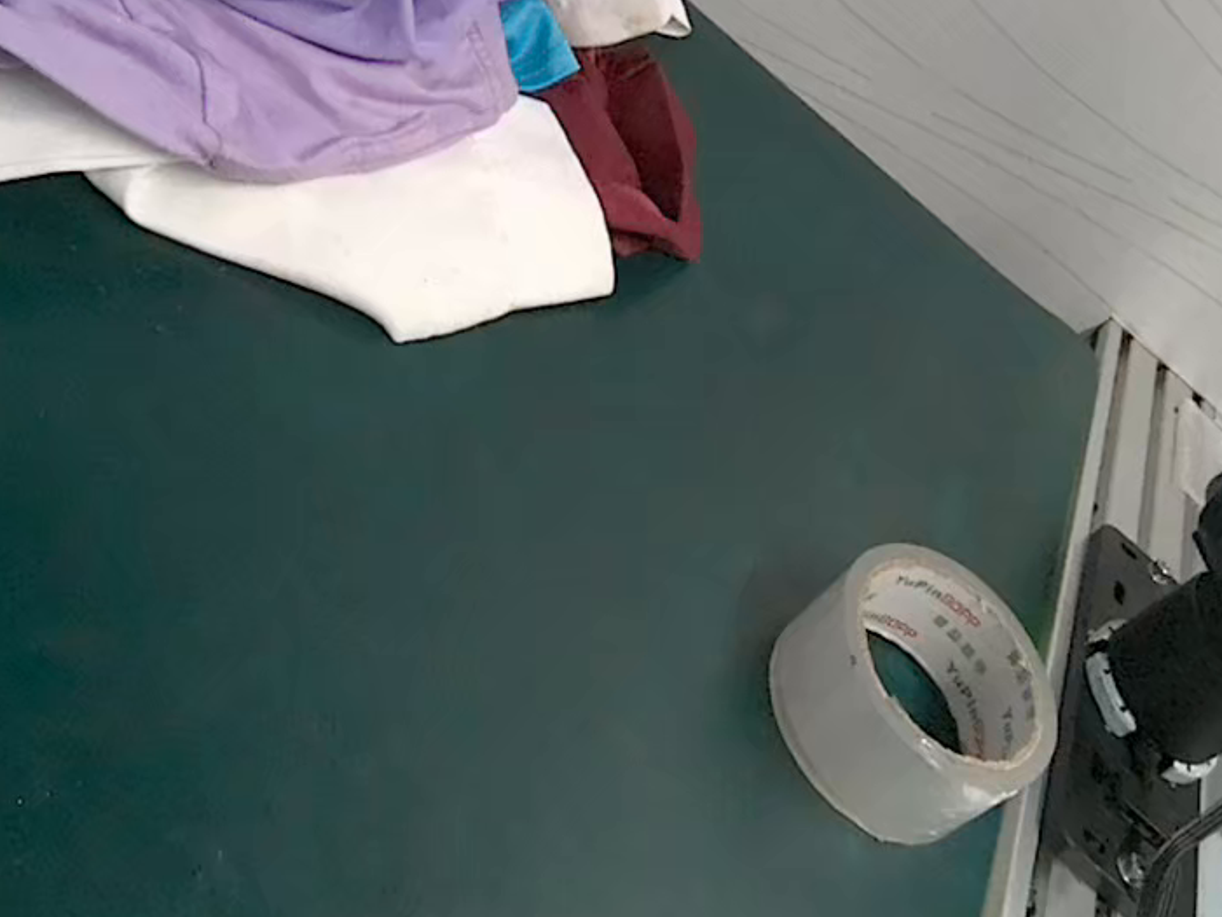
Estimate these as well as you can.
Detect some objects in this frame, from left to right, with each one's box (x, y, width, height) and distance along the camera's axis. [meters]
dark red cloth: [543, 47, 159, 215], 0.619 m
white tape roll: [770, 545, 284, 299], 0.415 m

